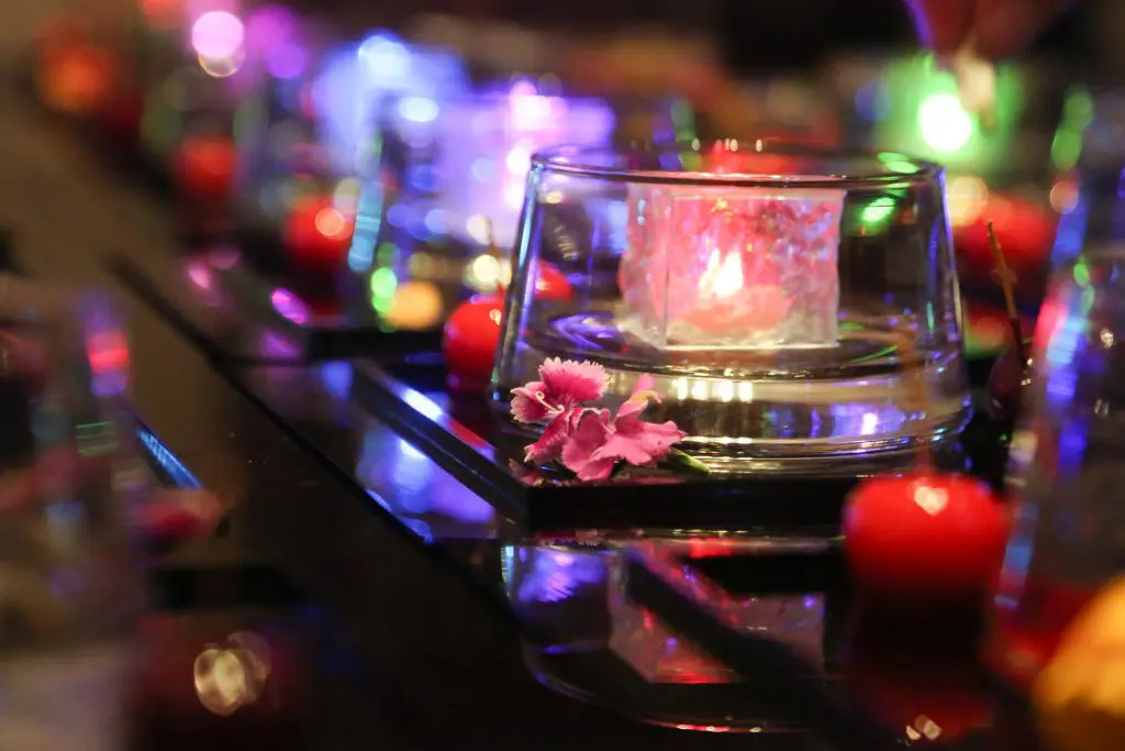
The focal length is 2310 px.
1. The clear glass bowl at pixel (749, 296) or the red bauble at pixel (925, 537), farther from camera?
clear glass bowl
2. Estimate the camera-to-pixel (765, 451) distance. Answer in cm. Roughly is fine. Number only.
63
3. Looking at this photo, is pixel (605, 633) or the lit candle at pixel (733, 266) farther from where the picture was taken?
lit candle at pixel (733, 266)
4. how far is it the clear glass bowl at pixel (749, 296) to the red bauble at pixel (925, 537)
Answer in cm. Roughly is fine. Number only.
13
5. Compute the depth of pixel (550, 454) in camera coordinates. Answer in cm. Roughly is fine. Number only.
62
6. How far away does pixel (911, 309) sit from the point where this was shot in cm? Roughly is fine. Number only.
67
